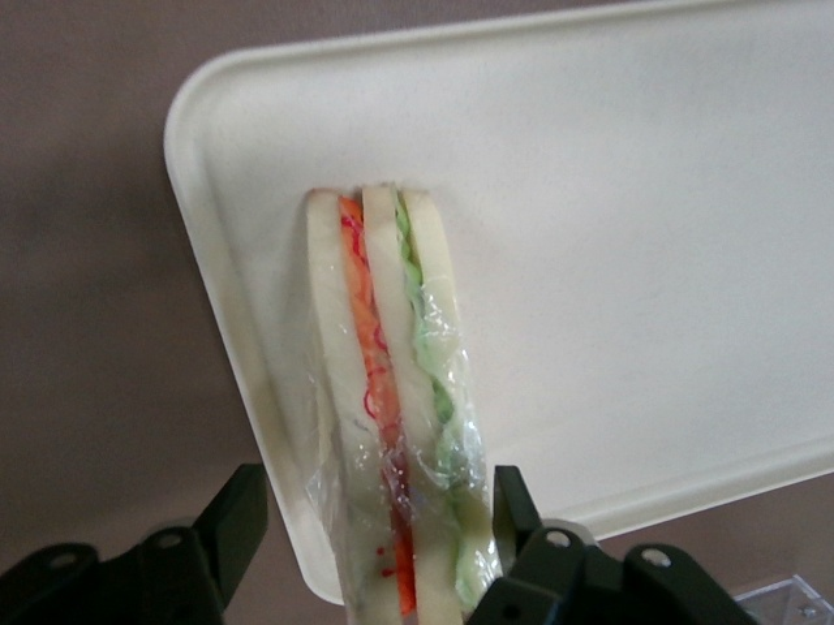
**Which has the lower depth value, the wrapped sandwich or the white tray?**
It looks like the wrapped sandwich is nearer.

